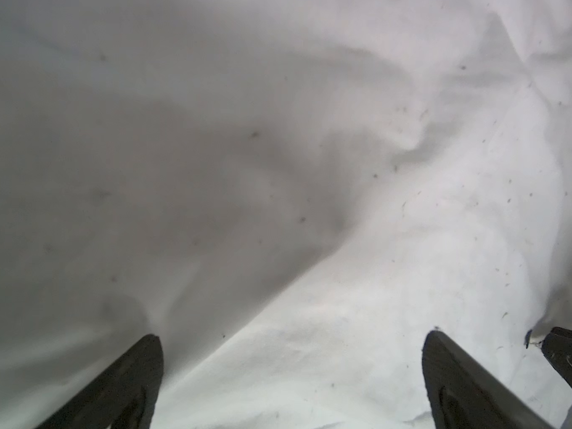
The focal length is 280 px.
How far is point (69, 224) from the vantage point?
90mm

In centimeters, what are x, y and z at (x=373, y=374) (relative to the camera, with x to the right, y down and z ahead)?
(4.8, 8.0, 15.7)

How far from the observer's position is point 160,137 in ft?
0.30

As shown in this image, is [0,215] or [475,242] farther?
[475,242]

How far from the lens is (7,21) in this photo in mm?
73

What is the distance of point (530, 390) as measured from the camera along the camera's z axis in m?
0.24

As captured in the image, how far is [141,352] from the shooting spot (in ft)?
0.28

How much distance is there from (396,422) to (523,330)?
127 millimetres

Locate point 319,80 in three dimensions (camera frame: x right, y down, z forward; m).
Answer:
(0.013, -0.049, 0.106)

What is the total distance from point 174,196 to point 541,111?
214mm

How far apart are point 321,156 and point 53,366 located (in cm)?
11.6

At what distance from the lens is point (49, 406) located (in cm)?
10.0

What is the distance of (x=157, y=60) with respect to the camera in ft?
0.28

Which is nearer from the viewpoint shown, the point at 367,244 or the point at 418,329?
the point at 367,244

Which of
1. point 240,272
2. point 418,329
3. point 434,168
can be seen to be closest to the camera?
point 240,272

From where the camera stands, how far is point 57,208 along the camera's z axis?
88 mm

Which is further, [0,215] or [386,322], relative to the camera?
[386,322]

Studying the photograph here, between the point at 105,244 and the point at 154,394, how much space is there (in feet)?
0.16

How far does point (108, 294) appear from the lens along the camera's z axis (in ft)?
0.33

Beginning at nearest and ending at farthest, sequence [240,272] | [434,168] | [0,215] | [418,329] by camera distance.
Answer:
[0,215] → [240,272] → [434,168] → [418,329]

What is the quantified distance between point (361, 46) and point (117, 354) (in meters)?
0.14

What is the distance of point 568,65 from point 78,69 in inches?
10.30

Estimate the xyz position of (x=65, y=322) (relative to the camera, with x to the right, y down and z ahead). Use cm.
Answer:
(-7.2, 3.3, 9.6)
